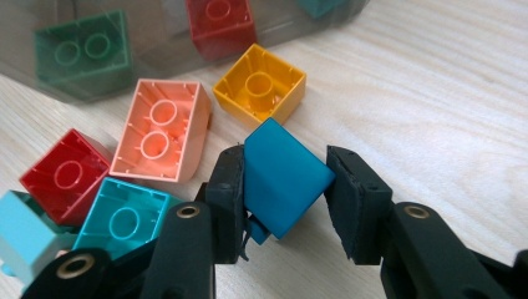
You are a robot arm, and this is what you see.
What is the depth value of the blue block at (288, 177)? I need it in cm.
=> I'd say 8.9 cm.
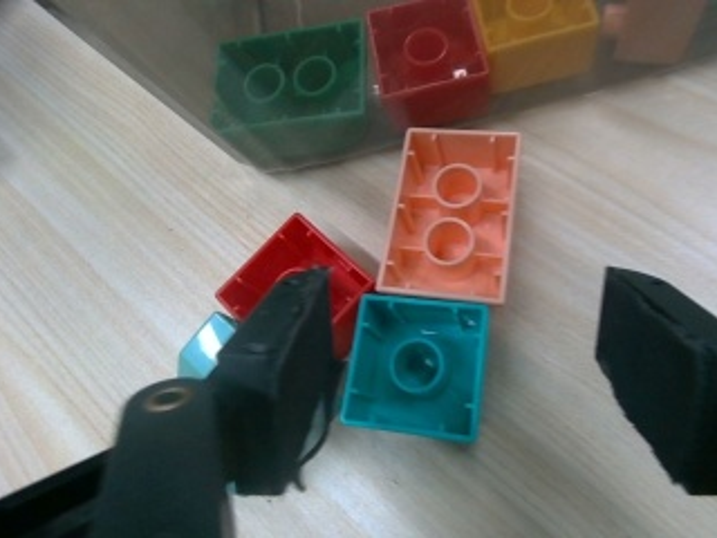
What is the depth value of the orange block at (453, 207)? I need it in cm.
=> I'd say 12.8 cm.
